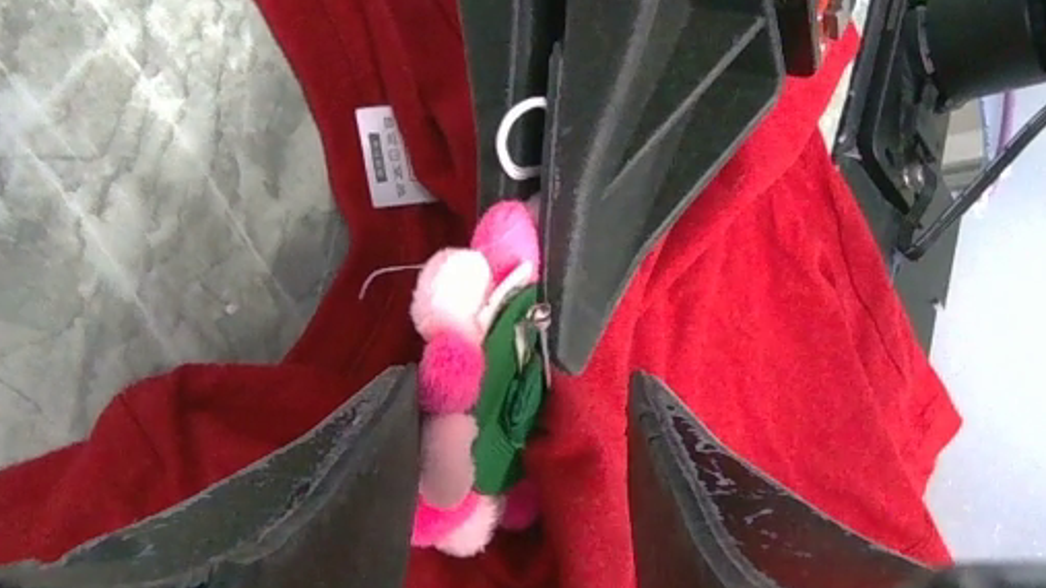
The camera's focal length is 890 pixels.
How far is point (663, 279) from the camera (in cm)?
26.5
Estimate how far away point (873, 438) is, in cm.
37.6
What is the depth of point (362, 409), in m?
0.120
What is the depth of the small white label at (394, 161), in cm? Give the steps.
Real size ≈ 2.5 cm
Opposite edges: (383, 105), (404, 204)
Size in pixels = √((404 - 383)² + (204 - 105)²) = 101 px
Depth = focal length · real size / size in pixels = 890 · 2.5 / 101 = 22.0 cm
